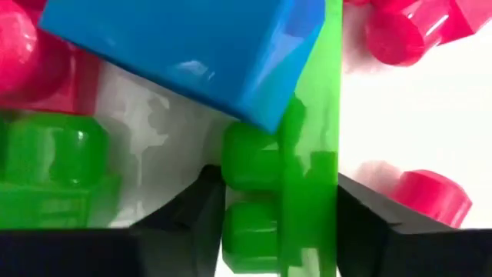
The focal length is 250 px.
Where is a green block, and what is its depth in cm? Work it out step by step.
Pixel: (286, 201)
Opposite edges: (224, 136), (337, 139)
Span in the image = sqrt((337 - 224)**2 + (139 - 136)**2) = 113 px
Actual span ~ 3.8 cm
Distance = focal length * actual span / span in the image = 250 * 3.8 / 113 = 8.4 cm
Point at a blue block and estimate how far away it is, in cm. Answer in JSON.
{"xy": [192, 46], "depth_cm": 6.1}
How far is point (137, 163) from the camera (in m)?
0.10
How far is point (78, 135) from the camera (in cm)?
8.0
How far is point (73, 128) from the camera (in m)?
0.08
